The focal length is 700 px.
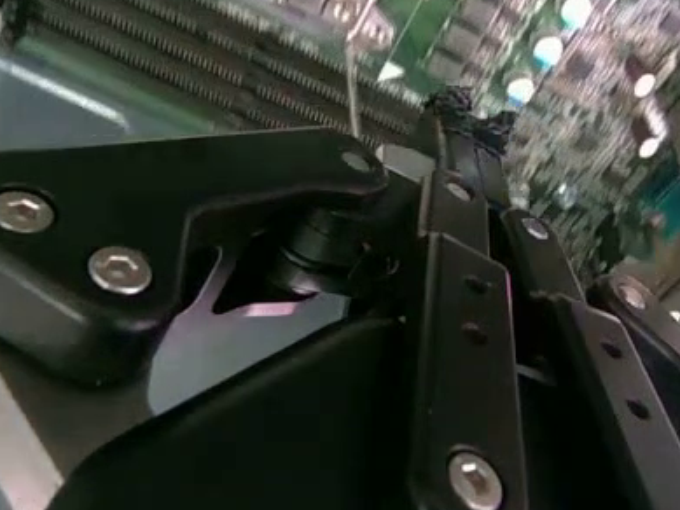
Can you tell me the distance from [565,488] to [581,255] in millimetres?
182

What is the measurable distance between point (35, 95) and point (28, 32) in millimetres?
20

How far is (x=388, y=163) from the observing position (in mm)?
127

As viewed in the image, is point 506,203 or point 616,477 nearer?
point 616,477

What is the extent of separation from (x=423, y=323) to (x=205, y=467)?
2.9 centimetres

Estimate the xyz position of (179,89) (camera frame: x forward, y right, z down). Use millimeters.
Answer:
(227, -52, -54)

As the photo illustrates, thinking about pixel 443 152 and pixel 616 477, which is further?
pixel 443 152

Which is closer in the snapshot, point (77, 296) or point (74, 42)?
point (77, 296)

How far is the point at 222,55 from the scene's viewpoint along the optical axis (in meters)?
0.216

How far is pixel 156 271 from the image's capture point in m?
0.076

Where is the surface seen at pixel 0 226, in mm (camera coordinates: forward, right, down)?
(72, -34, -3)

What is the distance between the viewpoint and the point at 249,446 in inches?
2.64

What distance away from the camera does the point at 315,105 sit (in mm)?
223

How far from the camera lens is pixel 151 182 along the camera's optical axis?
0.087 metres

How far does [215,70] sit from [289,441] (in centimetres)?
17.2

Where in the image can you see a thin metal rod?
[352,68]

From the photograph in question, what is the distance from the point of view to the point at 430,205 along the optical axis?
0.110m

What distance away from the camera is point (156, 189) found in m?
0.086
